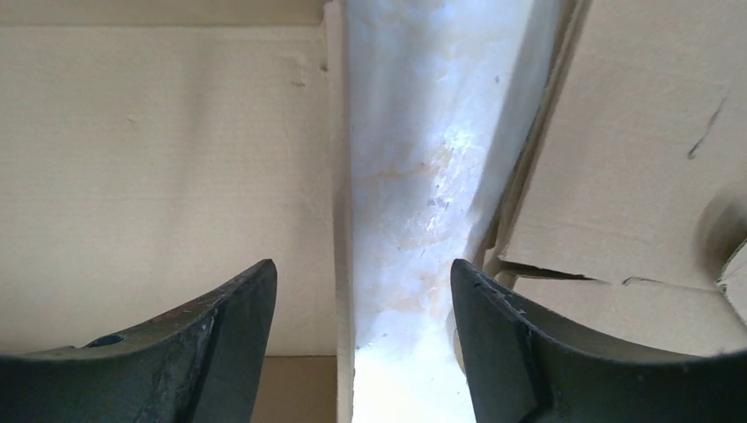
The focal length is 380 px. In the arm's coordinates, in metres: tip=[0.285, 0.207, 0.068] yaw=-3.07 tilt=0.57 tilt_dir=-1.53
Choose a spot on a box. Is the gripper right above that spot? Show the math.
Box: pixel (631, 175)
Going straight down, the gripper lands at: (363, 222)
Offset right in the picture ≈ 0.111 m
Offset up in the picture ≈ 0.033 m
Picture right, in the arm's axes = (cos(yaw), sin(yaw)) = (cos(-3.07), sin(-3.07)) = (-0.997, -0.072)
Picture up, in the arm's axes = (-sin(yaw), cos(yaw)) = (0.072, -0.997)
Move = offset right * picture right + offset up * picture up = 0.111 * (-0.997, -0.072) + 0.033 * (0.072, -0.997) = (-0.108, -0.041) m
New position = tip + move = (0.285, 0.207) + (-0.108, -0.041) = (0.177, 0.166) m
Distance to move = sqrt((-0.108)^2 + (-0.041)^2) = 0.116 m
Lined up (within 0.02 m)? 0.116 >= 0.02, so no
